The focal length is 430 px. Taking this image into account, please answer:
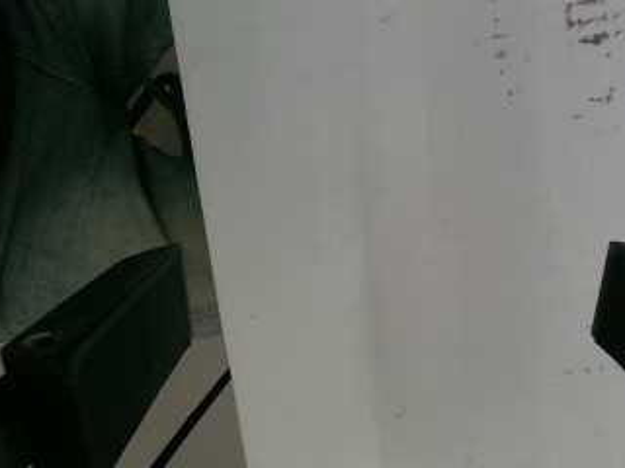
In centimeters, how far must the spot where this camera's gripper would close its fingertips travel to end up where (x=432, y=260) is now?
14.8

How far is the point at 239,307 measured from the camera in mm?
262

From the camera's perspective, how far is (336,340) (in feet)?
0.85

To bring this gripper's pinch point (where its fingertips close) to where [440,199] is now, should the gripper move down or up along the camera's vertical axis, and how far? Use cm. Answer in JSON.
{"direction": "up", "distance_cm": 2.7}

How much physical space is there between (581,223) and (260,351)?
0.682 feet

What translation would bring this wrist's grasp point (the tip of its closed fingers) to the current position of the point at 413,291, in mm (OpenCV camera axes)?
(42, 28, 140)

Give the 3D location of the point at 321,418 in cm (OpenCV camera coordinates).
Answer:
(0.6, 11.5, 26.5)

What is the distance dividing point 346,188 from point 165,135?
0.68 metres

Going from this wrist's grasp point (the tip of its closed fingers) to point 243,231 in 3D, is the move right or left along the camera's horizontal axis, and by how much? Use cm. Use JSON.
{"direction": "left", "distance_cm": 6.0}

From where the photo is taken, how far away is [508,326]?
0.25 m

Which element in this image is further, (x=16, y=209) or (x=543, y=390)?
(x=16, y=209)

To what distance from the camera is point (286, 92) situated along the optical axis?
247 millimetres

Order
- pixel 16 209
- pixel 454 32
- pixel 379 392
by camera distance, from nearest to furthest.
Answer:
1. pixel 454 32
2. pixel 379 392
3. pixel 16 209

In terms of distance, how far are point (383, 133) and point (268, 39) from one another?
0.278 ft

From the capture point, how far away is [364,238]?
0.25 meters

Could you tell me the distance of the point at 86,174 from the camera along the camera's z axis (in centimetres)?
38.6

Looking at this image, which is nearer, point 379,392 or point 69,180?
point 379,392

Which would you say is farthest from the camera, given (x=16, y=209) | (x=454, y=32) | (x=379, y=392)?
(x=16, y=209)

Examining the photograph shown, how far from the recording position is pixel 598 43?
0.23 m

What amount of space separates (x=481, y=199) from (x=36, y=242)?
13.62 inches

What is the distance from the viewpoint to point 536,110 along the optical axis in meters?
0.23

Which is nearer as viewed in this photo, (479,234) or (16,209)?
(479,234)

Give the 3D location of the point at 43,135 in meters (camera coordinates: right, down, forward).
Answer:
(-0.226, -0.083, 0.378)

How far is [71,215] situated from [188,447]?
0.76 meters

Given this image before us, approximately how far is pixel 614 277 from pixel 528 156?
0.571 ft

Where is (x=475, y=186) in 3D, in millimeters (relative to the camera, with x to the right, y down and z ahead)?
(96, -28, 242)

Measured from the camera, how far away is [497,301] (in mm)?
247
